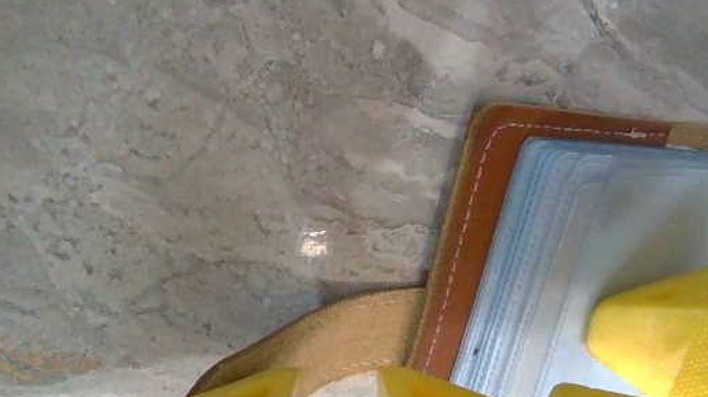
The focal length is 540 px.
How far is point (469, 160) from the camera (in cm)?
10.4
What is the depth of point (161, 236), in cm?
9.0
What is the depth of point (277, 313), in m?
0.10
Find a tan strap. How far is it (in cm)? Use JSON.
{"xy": [358, 334], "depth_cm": 11.5}
